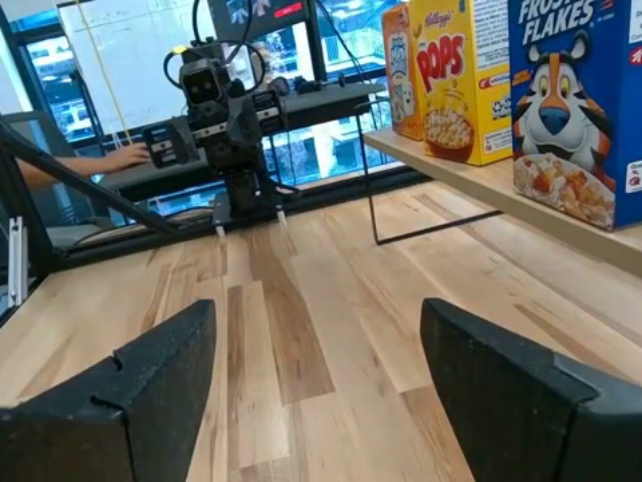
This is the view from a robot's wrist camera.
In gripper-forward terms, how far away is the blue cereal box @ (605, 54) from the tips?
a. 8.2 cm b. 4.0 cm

a.

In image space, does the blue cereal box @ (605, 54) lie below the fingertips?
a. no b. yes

a.

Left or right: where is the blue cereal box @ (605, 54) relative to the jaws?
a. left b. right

b.

